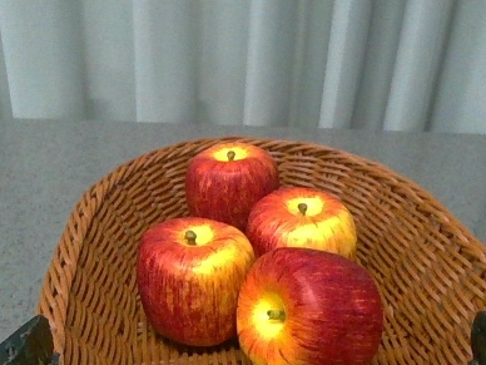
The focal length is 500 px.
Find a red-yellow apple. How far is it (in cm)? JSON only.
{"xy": [310, 317], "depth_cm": 22.0}
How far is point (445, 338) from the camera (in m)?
0.274
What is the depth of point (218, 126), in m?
0.654
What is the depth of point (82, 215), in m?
0.314
